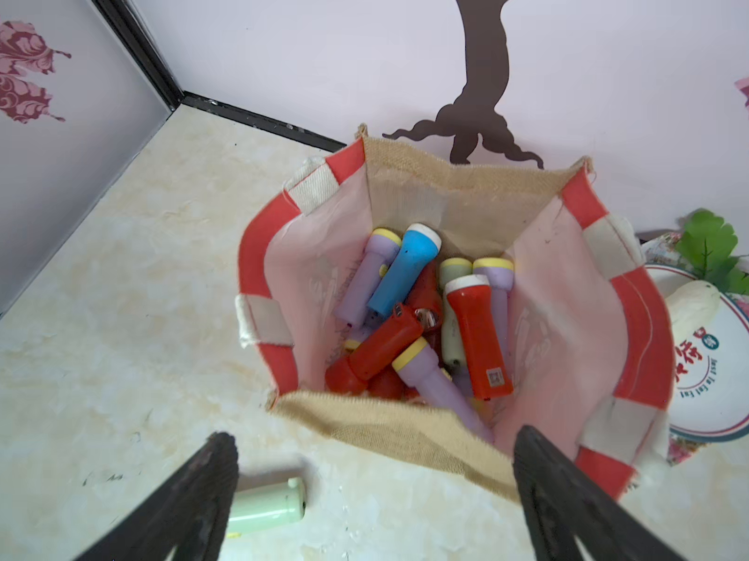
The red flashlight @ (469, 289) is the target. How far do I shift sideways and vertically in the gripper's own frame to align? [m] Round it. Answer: right: 0.10 and down: 0.08
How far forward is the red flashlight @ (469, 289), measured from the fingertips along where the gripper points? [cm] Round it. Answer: 24
